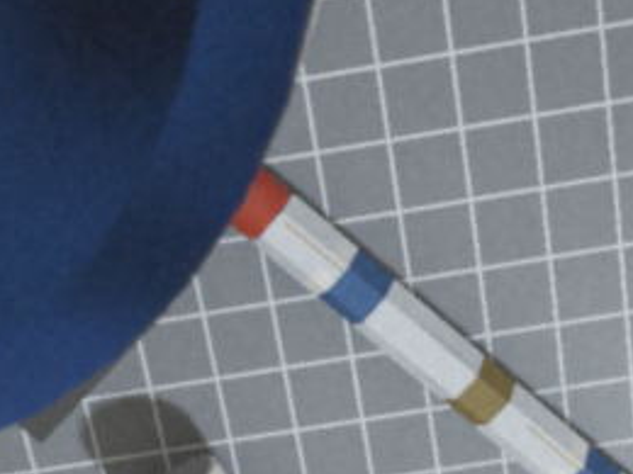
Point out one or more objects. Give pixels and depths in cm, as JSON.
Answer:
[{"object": "pencil", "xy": [483, 395], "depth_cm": 17.7}]

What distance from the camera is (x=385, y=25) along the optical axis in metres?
0.174

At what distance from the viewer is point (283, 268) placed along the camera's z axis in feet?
0.599

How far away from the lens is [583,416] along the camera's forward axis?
188 millimetres

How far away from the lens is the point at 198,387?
0.614 ft

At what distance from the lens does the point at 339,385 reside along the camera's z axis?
0.613 feet

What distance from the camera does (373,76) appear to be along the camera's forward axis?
176 millimetres

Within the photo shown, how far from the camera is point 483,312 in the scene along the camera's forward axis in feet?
0.604
